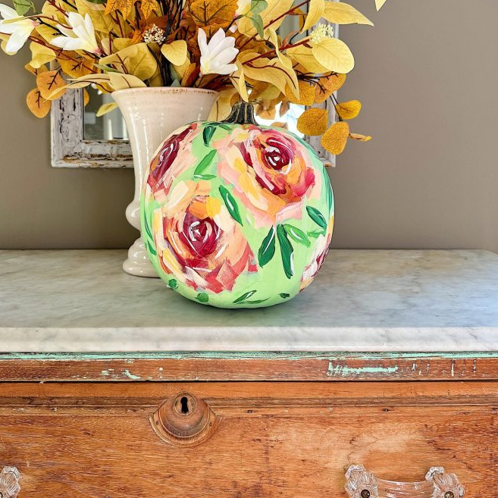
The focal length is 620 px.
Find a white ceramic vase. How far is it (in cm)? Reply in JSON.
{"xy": [148, 138], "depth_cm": 88.7}
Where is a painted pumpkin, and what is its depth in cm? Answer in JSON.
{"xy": [236, 211], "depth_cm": 67.2}
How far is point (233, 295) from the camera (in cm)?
69.0
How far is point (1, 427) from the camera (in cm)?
67.1
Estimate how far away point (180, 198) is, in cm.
69.0
